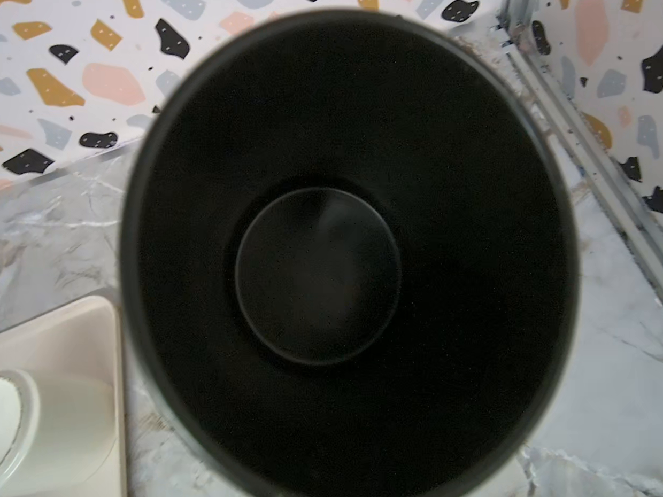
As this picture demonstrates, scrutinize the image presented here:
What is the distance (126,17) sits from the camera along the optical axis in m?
0.39

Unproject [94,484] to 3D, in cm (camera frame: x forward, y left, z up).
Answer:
(31.6, 20.0, -18.7)

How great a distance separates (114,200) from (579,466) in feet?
1.70

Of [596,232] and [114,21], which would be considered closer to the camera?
[596,232]

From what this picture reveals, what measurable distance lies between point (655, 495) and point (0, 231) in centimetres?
69.0

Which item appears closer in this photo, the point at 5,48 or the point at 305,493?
the point at 305,493

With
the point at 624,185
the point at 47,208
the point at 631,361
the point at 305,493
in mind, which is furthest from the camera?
the point at 47,208

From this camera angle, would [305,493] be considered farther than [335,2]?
No

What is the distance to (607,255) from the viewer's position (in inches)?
11.47

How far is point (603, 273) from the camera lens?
287 millimetres

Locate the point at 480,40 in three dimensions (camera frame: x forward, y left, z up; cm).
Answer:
(42.1, -18.0, 23.2)

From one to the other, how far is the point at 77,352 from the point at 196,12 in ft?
1.14

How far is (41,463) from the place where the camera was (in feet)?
0.89

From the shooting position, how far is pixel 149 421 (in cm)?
32.7

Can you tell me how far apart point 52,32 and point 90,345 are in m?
0.30

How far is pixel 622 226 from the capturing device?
30.8cm

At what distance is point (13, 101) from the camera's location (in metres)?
0.44

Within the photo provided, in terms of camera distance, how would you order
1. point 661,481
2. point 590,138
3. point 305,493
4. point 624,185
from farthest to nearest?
point 590,138 > point 624,185 > point 661,481 > point 305,493

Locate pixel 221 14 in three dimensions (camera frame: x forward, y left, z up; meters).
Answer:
(0.399, 0.117, 0.236)

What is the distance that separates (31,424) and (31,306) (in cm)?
19.5

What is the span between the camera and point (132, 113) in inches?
18.69

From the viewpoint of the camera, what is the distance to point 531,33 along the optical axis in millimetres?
449

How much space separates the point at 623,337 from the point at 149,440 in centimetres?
40.0
